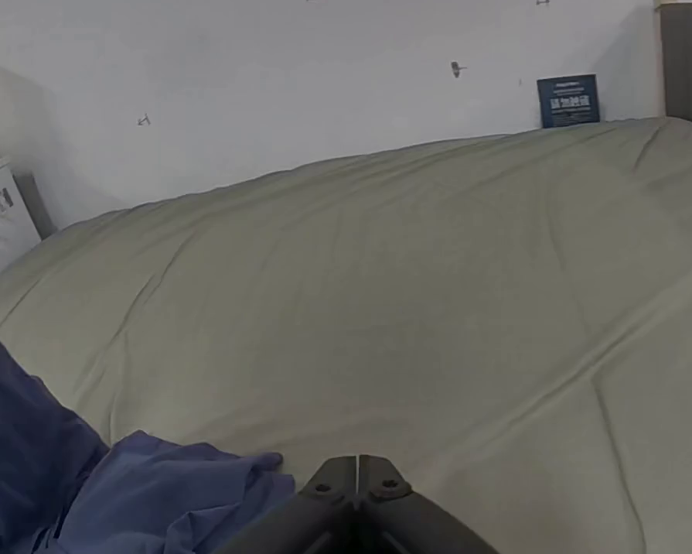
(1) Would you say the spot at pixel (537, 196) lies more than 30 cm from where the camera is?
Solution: yes
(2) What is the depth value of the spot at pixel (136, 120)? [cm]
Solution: 129.8
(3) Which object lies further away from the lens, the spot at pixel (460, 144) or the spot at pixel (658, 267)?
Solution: spot at pixel (460, 144)
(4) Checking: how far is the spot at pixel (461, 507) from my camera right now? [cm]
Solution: 27.4
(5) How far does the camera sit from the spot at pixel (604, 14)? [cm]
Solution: 92.5
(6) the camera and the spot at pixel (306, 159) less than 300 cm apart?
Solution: yes
